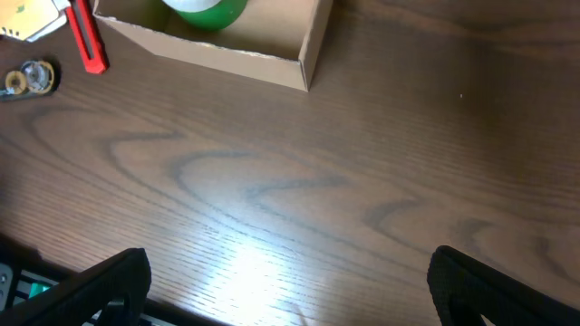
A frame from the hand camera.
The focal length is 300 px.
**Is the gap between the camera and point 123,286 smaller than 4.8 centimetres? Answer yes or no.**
no

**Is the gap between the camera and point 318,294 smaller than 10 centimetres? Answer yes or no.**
no

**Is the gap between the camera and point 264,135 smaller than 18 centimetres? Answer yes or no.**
no

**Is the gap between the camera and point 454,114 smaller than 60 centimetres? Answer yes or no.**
yes

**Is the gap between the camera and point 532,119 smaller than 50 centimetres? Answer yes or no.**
yes

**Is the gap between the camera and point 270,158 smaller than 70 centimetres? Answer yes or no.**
yes

